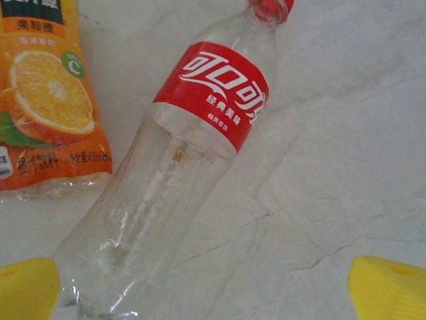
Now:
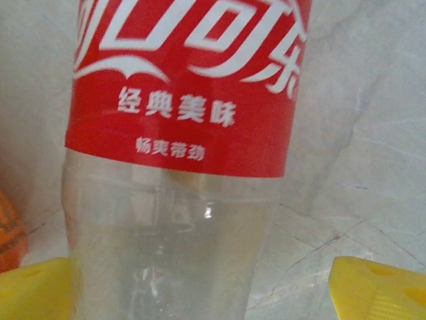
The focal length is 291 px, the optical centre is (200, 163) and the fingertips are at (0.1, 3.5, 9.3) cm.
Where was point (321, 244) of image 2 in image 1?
[259, 216]
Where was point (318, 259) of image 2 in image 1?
[256, 225]
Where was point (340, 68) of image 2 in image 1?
[280, 126]
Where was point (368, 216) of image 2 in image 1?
[285, 206]
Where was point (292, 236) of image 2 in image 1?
[245, 208]
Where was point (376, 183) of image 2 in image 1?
[291, 189]
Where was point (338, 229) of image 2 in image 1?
[269, 210]
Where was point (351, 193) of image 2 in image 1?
[278, 191]
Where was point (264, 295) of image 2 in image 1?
[223, 241]
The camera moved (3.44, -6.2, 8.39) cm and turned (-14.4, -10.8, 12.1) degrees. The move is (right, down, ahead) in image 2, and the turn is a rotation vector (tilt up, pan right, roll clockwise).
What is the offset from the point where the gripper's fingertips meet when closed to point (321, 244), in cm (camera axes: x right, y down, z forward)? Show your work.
In image 1: (259, 216)
Lens distortion: small
With the camera's turn undone = (259, 216) rotated by (14.4, 10.8, -12.1) degrees = (321, 123)
Disparity in y = 123 − 244 = -121 px
Pixels from centre = 123 − 163 = -40 px
Depth = (focal length × move down − pixels from centre × move ahead) / disparity = (291 × (-6.2) − (-40) × 8.39) / (-121) = (-1804.2 − (-335.6)) / (-121) = -1468.6 / (-121) = 12.1 cm
Right of the camera = (x − centre x) × depth / focal length = (321 − 200) × 12.1 / 291 = 5.0 cm
Down from the camera = (y − centre y) × depth / focal length = (244 − 163) × 12.1 / 291 = 3.4 cm
Offset = (right, down, depth) − fingertips = (5.0, 3.4, 12.1) − (0.1, 3.5, 9.3) = (4.9, -0.1, 2.8) cm
Between the fingers? no
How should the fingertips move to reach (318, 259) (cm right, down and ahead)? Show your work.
In image 1: (256, 225)
Lens distortion: small
With the camera's turn undone = (256, 225) rotated by (14.4, 10.8, -12.1) degrees = (319, 133)
Disparity in y = 133 − 259 = -126 px
Pixels from centre = 133 − 163 = -30 px
Depth = (focal length × move down − pixels from centre × move ahead) / disparity = (291 × (-6.2) − (-30) × 8.39) / (-126) = (-1804.2 − (-251.7)) / (-126) = -1552.5 / (-126) = 12.3 cm
Right of the camera = (x − centre x) × depth / focal length = (318 − 200) × 12.3 / 291 = 5.0 cm
Down from the camera = (y − centre y) × depth / focal length = (259 − 163) × 12.3 / 291 = 4.1 cm
Offset = (right, down, depth) − fingertips = (5.0, 4.1, 12.3) − (0.1, 3.5, 9.3) = (4.9, 0.6, 3.0) cm
Between the fingers? no
